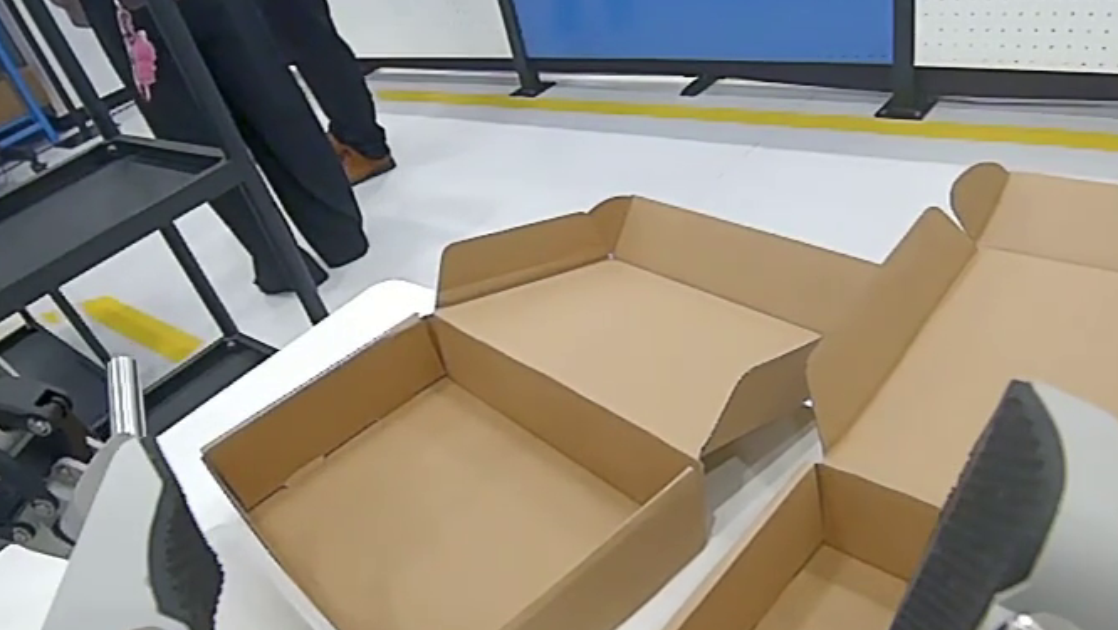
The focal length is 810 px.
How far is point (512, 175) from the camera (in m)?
2.315
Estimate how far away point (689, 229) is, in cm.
67.9
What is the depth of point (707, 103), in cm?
246.7
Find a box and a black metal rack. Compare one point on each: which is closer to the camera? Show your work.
Box: pixel (462, 513), depth ≈ 56.1 cm
Black metal rack: pixel (111, 192), depth ≈ 82.1 cm
Compare the depths: 56.1 < 82.1
Answer: box
